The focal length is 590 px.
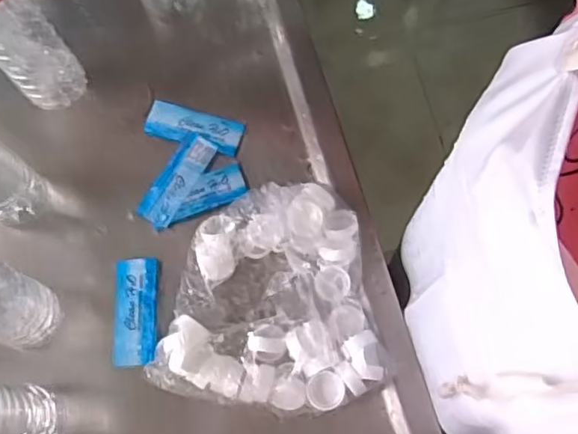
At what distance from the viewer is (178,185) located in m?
0.563

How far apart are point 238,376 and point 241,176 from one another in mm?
188

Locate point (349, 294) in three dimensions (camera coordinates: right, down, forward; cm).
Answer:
(5.3, 6.8, 51.0)

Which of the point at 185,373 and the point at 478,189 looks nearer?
the point at 478,189

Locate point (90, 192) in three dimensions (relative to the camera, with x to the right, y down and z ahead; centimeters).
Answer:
(-19.3, -2.3, 59.2)

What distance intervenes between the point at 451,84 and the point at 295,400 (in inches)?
50.15

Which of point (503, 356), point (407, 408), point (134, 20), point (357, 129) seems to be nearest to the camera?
point (503, 356)

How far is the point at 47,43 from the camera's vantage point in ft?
1.828

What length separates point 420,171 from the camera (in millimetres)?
1504

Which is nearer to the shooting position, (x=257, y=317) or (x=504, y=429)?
(x=504, y=429)

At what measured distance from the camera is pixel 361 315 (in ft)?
1.637

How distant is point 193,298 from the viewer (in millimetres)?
529

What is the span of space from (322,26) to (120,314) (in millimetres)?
1360

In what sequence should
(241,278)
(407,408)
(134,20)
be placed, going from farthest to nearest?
1. (134,20)
2. (241,278)
3. (407,408)

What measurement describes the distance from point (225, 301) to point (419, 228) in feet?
0.616

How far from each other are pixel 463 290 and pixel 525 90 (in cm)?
11.9

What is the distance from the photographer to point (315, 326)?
19.67 inches

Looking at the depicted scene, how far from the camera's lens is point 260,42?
0.658 metres

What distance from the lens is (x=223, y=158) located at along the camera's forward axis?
572 mm

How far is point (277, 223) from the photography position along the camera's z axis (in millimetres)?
502

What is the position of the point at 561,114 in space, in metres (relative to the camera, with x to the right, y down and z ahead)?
(0.117, -0.044, 0.248)

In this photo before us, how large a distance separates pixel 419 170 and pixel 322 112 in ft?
3.188
